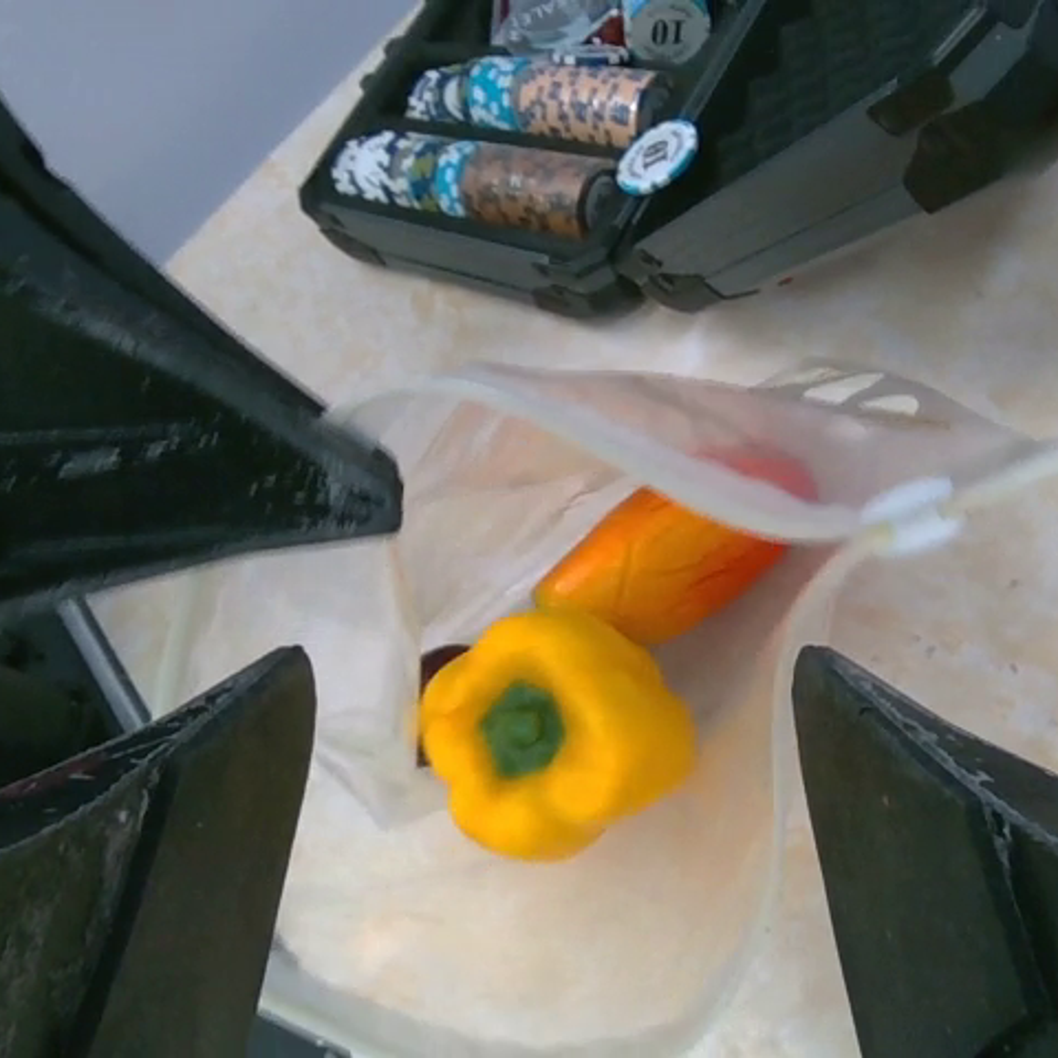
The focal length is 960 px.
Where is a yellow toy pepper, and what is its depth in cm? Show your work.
Location: (552, 728)
Endpoints: (449, 797), (653, 661)
Span in the image = √((653 - 449)² + (797 - 661)²) = 245 px
Actual span ≈ 7.1 cm
Distance from the camera = focal length · actual span / span in the image = 960 · 7.1 / 245 = 27.8 cm
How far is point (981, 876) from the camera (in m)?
0.08
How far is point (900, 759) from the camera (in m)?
0.10
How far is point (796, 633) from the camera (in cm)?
36.4
